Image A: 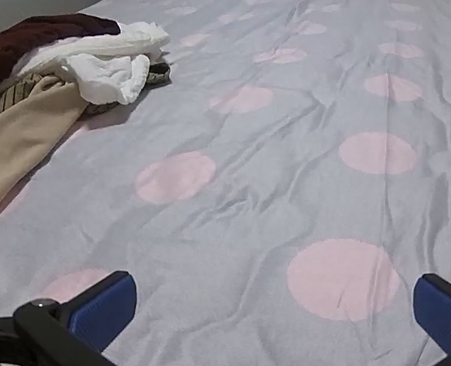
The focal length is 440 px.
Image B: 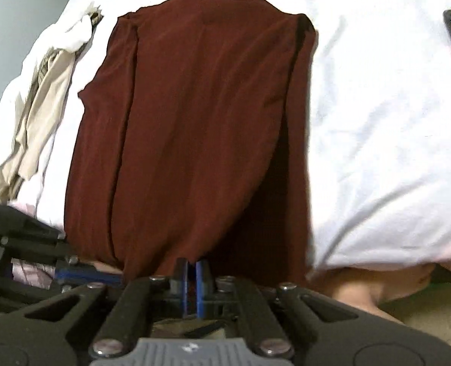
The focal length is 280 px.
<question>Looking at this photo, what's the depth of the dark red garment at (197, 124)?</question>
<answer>About 11.5 inches from the camera.</answer>
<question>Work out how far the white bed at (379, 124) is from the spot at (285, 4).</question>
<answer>approx 7.3 inches</answer>
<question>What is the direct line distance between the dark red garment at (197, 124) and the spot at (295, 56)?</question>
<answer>About 4.8 inches, straight-line.</answer>
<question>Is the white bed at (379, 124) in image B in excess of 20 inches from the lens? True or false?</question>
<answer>False.</answer>
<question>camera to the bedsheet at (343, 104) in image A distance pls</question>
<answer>Roughly 18.1 inches from the viewpoint.</answer>
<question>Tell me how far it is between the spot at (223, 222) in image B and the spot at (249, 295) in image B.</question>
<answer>Approximately 5.8 inches.</answer>
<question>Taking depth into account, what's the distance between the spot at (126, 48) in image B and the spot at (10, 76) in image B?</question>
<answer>Close to 65.8 inches.</answer>
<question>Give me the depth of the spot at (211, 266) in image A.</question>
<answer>Roughly 11.5 inches.</answer>
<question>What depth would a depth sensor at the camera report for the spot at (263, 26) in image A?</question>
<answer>28.9 inches or so.</answer>
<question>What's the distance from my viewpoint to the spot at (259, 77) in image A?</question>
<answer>About 21.4 inches.</answer>
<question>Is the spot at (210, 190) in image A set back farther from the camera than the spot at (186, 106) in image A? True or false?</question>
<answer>False.</answer>
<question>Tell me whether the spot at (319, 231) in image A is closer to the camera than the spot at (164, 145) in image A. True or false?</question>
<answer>True.</answer>
